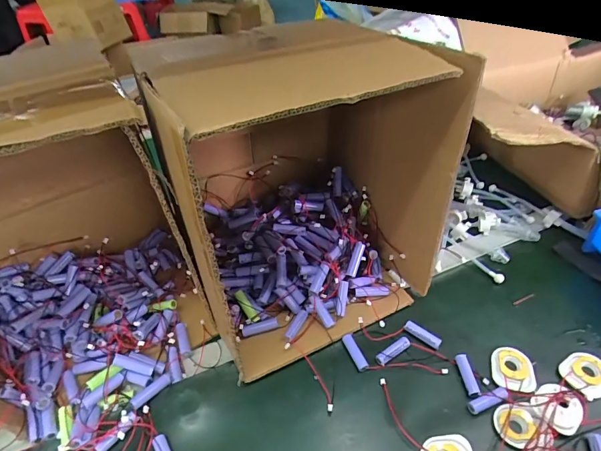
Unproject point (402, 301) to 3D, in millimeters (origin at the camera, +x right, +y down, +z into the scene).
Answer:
(150, 111, 563)

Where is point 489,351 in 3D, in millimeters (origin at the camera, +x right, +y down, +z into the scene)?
(254, 171, 517)

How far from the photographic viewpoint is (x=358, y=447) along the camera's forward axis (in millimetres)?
433

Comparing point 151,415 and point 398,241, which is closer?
point 151,415

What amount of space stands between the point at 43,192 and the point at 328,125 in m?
0.43

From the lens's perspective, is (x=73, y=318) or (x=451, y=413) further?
(x=73, y=318)

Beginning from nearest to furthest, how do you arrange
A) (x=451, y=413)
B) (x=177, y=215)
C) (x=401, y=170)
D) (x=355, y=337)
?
(x=177, y=215), (x=451, y=413), (x=355, y=337), (x=401, y=170)

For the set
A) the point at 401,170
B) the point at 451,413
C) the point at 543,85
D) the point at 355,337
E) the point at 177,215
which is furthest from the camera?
the point at 543,85

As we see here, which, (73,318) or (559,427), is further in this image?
(73,318)

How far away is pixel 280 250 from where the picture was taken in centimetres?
55.3

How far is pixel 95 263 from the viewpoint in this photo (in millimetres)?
602

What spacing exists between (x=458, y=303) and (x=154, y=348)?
450 mm

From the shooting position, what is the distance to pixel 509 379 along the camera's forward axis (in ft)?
1.58

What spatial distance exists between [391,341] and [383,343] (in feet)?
0.04

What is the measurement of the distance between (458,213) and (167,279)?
1.693ft

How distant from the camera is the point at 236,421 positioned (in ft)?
1.51

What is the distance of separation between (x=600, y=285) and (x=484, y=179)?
280 mm

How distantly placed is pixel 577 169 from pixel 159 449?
28.38 inches

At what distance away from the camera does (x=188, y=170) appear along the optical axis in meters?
0.29

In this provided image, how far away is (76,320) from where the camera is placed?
0.53 metres

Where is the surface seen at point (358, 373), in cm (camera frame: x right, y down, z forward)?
(7.5, 19.3, 49.6)

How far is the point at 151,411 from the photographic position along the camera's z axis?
468mm

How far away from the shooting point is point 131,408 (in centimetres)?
46.0
